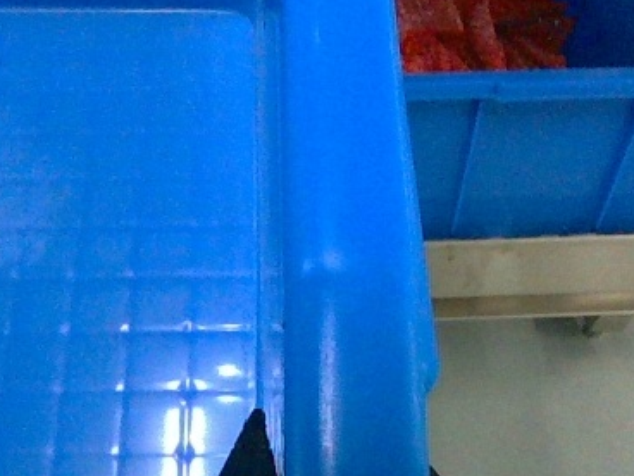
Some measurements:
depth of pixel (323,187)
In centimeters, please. I'd estimate 8.8 cm.
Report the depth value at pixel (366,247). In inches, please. Around 3.3 in.
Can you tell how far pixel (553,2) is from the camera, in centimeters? Roughly 92.0 cm from the viewpoint.
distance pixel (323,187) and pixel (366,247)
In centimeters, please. Just about 1.0 cm.
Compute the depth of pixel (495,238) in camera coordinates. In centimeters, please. Estimated at 67.9 cm.
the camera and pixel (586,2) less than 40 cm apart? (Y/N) N
